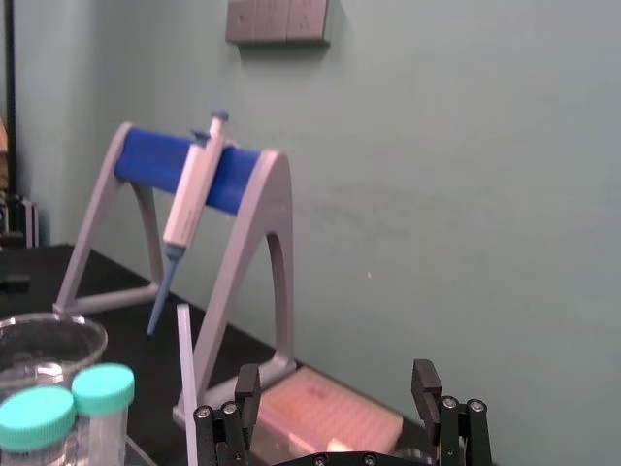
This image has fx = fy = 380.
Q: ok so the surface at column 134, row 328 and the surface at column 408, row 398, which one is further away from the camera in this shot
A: surface at column 408, row 398
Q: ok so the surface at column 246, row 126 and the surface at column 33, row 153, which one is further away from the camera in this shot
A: surface at column 33, row 153
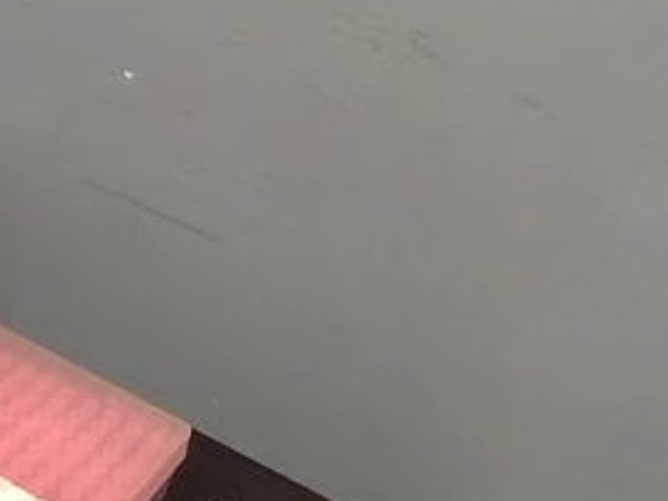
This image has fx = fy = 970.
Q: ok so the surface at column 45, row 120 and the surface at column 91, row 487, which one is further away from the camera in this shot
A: surface at column 45, row 120
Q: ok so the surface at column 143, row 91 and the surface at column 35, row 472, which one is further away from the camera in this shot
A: surface at column 143, row 91
